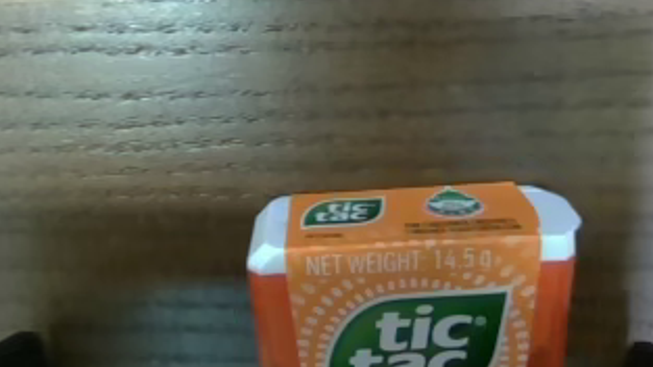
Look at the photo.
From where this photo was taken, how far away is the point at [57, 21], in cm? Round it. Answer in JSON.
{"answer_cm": 8}
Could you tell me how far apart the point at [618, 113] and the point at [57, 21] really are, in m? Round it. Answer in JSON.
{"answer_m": 0.07}
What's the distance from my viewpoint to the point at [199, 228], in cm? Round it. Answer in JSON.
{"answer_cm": 9}
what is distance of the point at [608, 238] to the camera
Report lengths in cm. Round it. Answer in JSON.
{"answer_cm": 9}
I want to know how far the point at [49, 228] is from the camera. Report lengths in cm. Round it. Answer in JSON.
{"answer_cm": 9}
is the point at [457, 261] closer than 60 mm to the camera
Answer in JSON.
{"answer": false}
